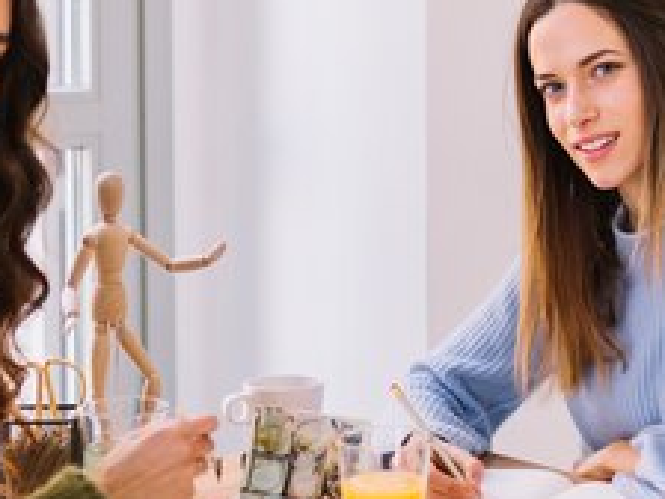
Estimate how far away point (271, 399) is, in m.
1.76
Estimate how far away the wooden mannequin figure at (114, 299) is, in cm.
205.5
